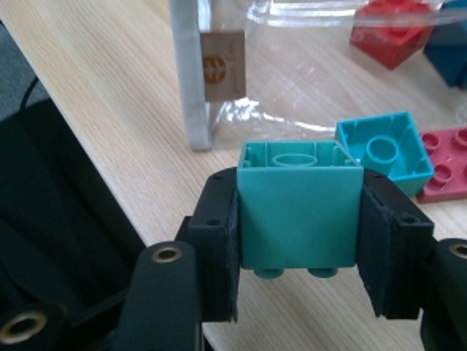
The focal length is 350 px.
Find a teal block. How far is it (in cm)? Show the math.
Position in the image: (299, 177)
Edge pixels: (240, 209), (358, 209)
Size in pixels = 358 - 240 = 118 px
Actual size: about 2.9 cm
Depth = focal length * actual size / size in pixels = 350 * 2.9 / 118 = 8.6 cm
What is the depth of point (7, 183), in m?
0.250
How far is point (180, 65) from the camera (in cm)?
13.8
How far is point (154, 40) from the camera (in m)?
0.213
